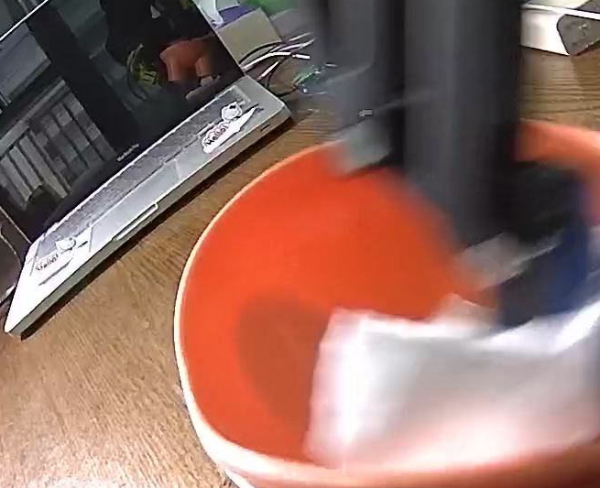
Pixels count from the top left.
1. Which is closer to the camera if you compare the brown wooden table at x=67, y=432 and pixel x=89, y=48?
The closer one is the brown wooden table at x=67, y=432.
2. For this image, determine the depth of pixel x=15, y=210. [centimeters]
Maybe 77.3 cm.
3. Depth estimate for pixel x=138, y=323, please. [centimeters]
Depth: 45.6 cm.
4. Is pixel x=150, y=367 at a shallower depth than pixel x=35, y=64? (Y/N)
Y
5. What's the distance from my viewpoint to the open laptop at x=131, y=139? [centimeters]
77.8 cm or so.
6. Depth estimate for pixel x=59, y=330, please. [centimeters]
Its depth is about 55.2 cm.
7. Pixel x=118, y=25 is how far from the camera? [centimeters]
It's 73.0 cm away.
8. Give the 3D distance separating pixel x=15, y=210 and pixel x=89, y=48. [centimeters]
That's roughly 20.6 cm.
